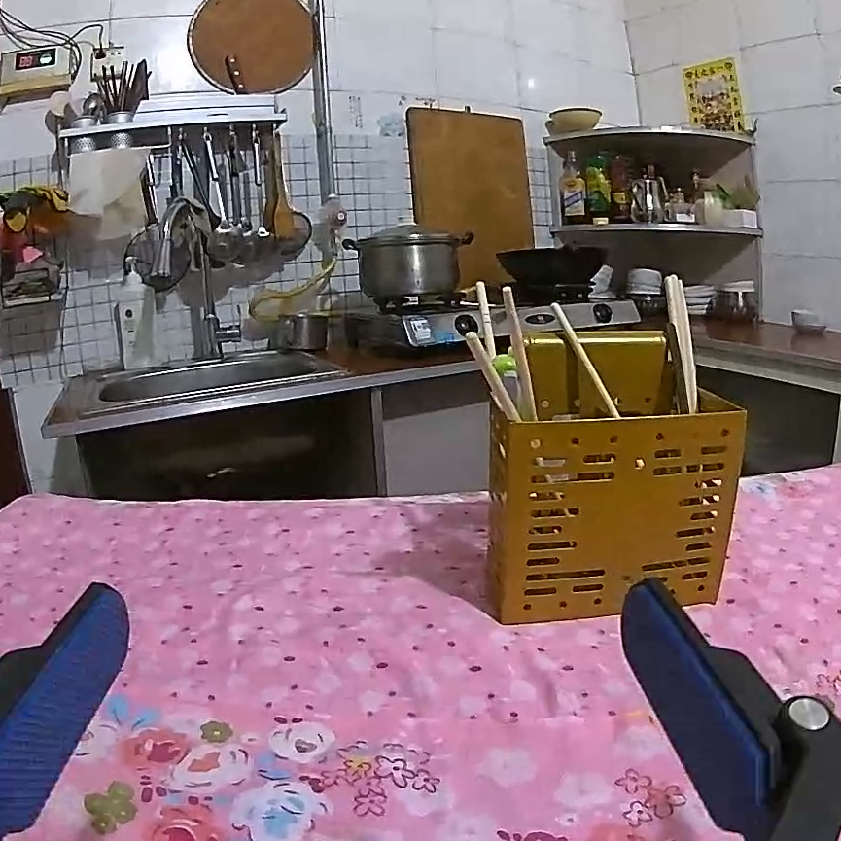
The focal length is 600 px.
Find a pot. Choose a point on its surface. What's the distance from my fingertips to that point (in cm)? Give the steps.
Where the fingertips would meet: pixel (369, 576), depth ≈ 13.1 cm
Pot: pixel (406, 259), depth ≈ 135.4 cm
Forward = object depth − fingertip depth = 135.4 − 13.1 = 122.3 cm
Right of the fingertips ≈ 8.3 cm
Down from the fingertips ≈ -40.7 cm
Distance = √(forward² + right² + down²) = √(122.3² + 8.3² + (-40.7)²) = 129.2 cm
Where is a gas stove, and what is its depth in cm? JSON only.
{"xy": [373, 329], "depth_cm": 138.4}
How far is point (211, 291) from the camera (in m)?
1.502
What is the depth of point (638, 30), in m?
1.861
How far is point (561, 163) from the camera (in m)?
1.885
